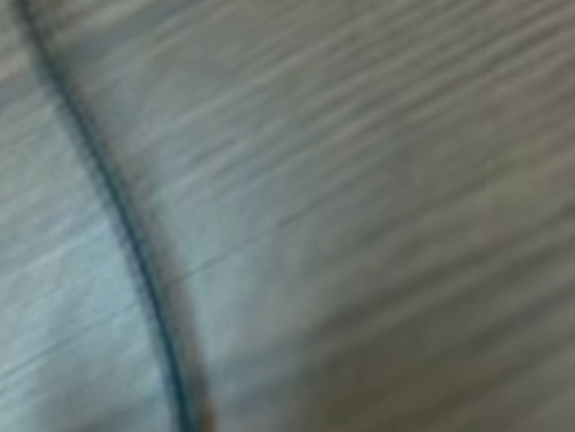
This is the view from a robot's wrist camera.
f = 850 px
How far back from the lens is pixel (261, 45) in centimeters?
21.5 cm
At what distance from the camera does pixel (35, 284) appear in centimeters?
20.3 cm
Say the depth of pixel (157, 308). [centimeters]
20.3 cm
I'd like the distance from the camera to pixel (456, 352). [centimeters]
20.6 cm
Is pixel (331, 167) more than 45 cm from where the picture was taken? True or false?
False
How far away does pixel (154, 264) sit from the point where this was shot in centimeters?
20.5 cm
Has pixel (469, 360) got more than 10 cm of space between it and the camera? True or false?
True
